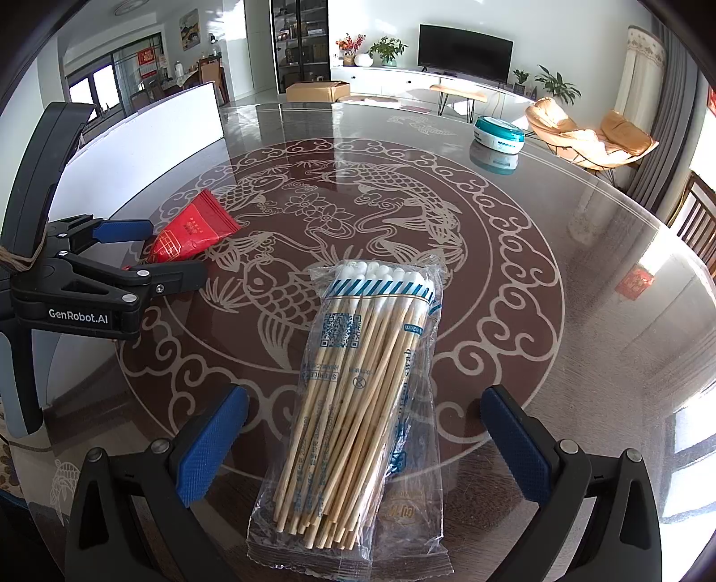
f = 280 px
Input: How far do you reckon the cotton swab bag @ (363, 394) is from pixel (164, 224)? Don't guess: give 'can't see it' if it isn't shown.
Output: 0.242 m
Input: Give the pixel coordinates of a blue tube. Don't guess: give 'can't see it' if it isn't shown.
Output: can't see it
